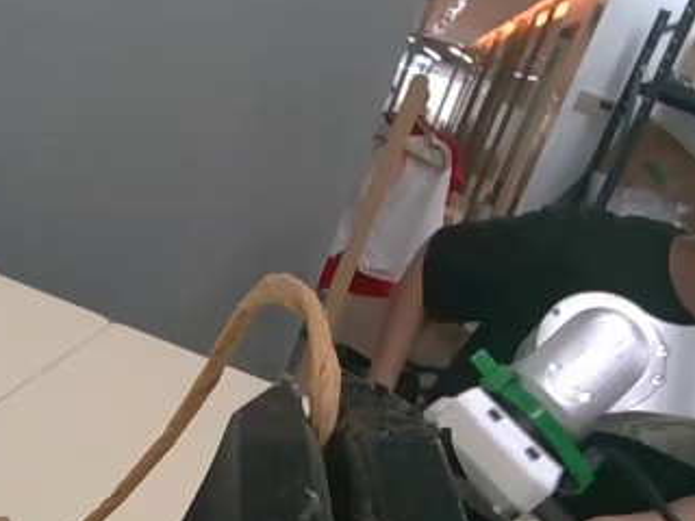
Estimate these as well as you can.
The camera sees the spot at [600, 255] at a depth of 96.7 centimetres.
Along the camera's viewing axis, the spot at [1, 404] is 52.8 centimetres out.
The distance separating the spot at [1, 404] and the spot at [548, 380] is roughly 36.1 centimetres.
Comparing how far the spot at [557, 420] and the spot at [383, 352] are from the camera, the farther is the spot at [383, 352].
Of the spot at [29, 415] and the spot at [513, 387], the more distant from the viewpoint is the spot at [29, 415].
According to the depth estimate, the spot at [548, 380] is 32.9 centimetres from the camera.
